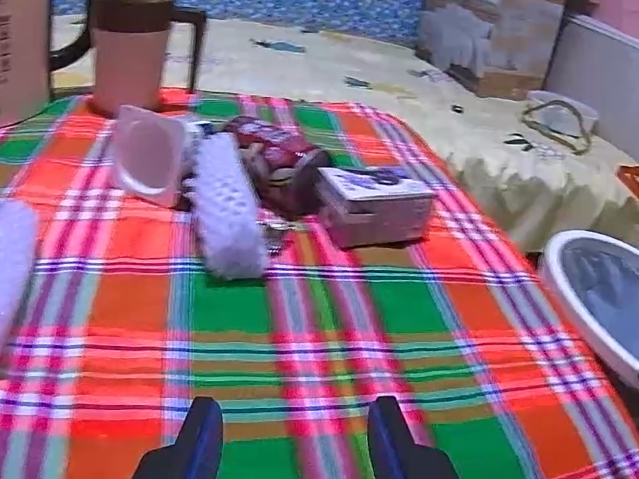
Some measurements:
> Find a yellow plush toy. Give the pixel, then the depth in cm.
There isn't a yellow plush toy in this view.
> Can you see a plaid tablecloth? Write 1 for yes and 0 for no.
1
